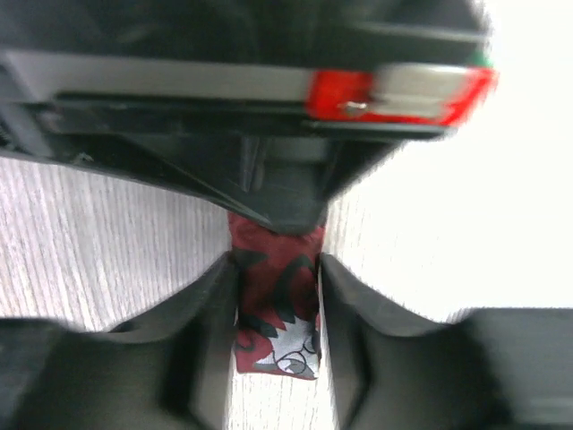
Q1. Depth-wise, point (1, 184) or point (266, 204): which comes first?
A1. point (266, 204)

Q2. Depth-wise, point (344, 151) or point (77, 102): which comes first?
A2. point (77, 102)

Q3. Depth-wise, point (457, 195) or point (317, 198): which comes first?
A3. point (317, 198)

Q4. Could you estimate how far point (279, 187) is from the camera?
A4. 9.3 centimeters, roughly.

